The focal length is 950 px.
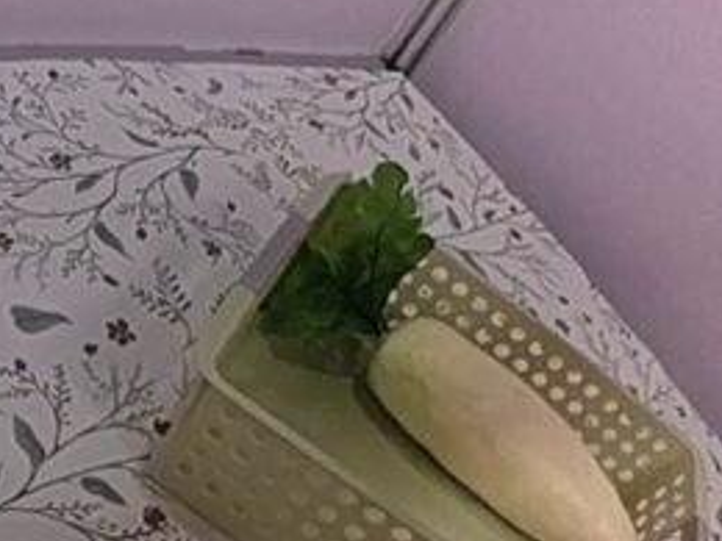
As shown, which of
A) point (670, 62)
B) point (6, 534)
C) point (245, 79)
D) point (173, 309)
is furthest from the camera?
point (670, 62)

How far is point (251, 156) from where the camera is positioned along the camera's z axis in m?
0.670

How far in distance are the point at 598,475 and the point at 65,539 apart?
30.3 centimetres

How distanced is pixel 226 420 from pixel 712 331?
59.3 cm

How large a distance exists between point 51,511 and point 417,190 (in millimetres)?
466

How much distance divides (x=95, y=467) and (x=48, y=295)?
0.340 feet

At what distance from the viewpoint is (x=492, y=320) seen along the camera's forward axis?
1.831 feet

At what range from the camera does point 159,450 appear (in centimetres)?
41.1

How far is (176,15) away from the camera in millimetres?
726

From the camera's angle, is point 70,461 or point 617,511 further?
point 617,511

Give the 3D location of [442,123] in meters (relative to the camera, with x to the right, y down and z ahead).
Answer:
(0.080, -0.141, 0.904)

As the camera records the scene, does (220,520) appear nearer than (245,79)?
Yes

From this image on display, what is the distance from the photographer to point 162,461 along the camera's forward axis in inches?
16.21

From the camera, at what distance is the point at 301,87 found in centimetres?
79.4

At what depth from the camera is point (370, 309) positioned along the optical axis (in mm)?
538

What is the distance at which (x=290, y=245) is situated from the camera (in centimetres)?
46.3

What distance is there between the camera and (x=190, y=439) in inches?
15.69

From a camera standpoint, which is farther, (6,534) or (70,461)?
(70,461)

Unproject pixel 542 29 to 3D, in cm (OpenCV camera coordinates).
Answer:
(18.3, -23.7, 90.9)

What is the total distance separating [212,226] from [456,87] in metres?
0.469

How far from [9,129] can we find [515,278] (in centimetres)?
41.6

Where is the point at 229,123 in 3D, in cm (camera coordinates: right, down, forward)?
(-9.6, -10.8, 68.5)

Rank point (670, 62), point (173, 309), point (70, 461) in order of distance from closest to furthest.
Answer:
point (70, 461) → point (173, 309) → point (670, 62)
